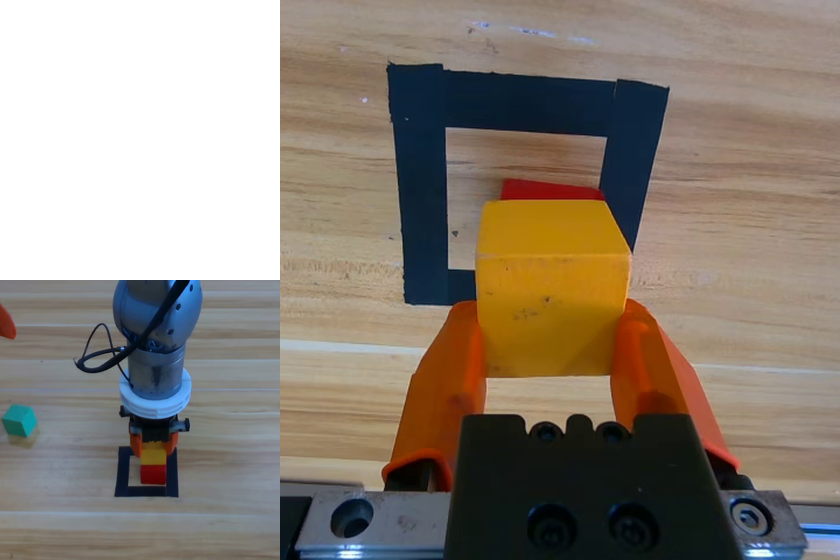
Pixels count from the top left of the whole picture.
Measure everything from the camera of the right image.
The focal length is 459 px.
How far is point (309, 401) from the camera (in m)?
0.250
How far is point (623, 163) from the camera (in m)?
0.181
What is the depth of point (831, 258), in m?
0.203
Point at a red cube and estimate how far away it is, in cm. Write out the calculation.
Location: (551, 190)
Opposite edges: (501, 189), (599, 189)
Span in the image = 599 - 501 = 98 px
Actual span ≈ 4.0 cm
Depth = focal length × actual span / span in the image = 459 × 4.0 / 98 = 18.7 cm
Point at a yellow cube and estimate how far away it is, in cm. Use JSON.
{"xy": [551, 286], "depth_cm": 12.2}
